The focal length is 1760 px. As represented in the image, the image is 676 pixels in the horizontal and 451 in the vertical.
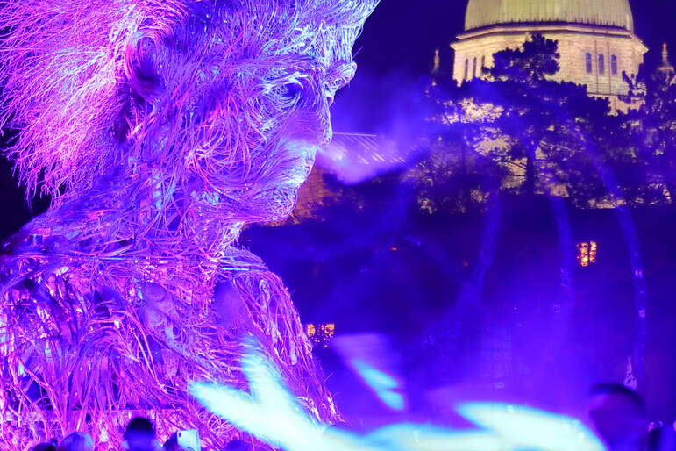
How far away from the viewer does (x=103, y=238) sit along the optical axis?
10389 mm

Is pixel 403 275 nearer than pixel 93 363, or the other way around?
pixel 93 363

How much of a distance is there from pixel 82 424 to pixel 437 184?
164 ft

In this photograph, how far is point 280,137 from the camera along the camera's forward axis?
10.8m

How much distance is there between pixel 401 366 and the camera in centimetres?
956

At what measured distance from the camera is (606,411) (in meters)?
5.91

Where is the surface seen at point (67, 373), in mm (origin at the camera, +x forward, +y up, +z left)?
(10040, -820, 1505)

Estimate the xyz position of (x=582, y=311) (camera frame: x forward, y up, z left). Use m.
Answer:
(53.45, -2.64, -7.45)

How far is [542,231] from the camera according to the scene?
5659cm

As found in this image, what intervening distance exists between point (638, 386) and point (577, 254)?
11.2 m

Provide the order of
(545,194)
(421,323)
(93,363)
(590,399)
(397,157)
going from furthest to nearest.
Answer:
(545,194) > (421,323) > (397,157) > (93,363) > (590,399)

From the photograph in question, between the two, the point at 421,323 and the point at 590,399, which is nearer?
the point at 590,399

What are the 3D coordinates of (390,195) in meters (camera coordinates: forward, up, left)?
(56.42, 0.97, -1.68)

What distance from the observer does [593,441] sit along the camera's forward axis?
6095 mm

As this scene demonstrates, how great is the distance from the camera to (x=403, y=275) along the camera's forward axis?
53.4 metres

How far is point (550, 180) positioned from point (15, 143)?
49.6 m

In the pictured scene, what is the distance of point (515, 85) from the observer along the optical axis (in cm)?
6345

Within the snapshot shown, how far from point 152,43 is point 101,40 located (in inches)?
12.6

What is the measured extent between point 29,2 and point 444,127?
167 feet

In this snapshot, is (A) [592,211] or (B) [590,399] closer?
(B) [590,399]

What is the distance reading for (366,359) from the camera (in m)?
9.11

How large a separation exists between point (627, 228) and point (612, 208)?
14.1 ft

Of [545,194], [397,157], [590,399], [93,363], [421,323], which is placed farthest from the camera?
[545,194]
